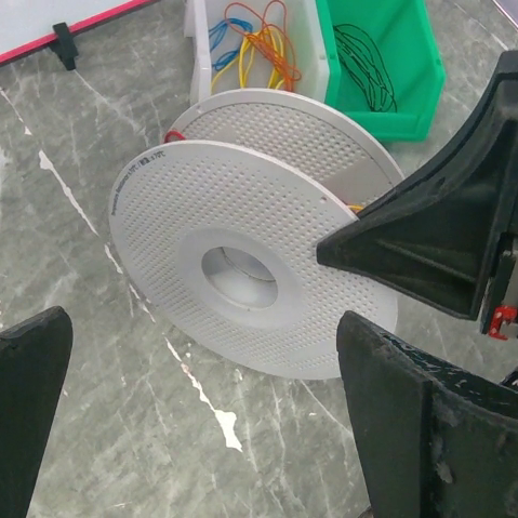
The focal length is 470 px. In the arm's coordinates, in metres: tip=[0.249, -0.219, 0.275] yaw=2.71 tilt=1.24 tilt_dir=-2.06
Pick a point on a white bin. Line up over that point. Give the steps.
White bin: at (202, 32)
Going straight down, the gripper lands at: (158, 386)
Gap right in the picture ≈ 0.018 m
Gap up in the picture ≈ 0.301 m
Picture right, in the arm's axes = (cos(yaw), sin(yaw)) = (cos(2.71), sin(2.71)) = (-0.908, 0.418)
Picture up, in the arm's axes = (-sin(yaw), cos(yaw)) = (-0.418, -0.908)
Move = gap right × picture right + gap up × picture up = 0.018 × (-0.908, 0.418) + 0.301 × (-0.418, -0.908) = (-0.142, -0.266) m
Goal = tip + move = (0.249, -0.219) + (-0.142, -0.266) = (0.107, -0.485) m
Length of the move = √((-0.142)² + (-0.266)²) = 0.302 m
Lined up to begin with (within 0.02 m)? 0.302 ≥ 0.02, so no
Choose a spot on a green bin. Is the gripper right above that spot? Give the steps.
Green bin: at (413, 76)
Going straight down, the gripper lands at: (158, 386)
Gap right in the picture ≈ 0.244 m
Gap up in the picture ≈ 0.315 m
Picture right, in the arm's axes = (cos(yaw), sin(yaw)) = (cos(2.71), sin(2.71)) = (-0.908, 0.418)
Picture up, in the arm's axes = (-sin(yaw), cos(yaw)) = (-0.418, -0.908)
Move = gap right × picture right + gap up × picture up = 0.244 × (-0.908, 0.418) + 0.315 × (-0.418, -0.908) = (-0.353, -0.184) m
Goal = tip + move = (0.249, -0.219) + (-0.353, -0.184) = (-0.104, -0.403) m
Length of the move = √((-0.353)² + (-0.184)²) = 0.398 m
Lined up (within 0.02 m)? 0.398 ≥ 0.02, so no
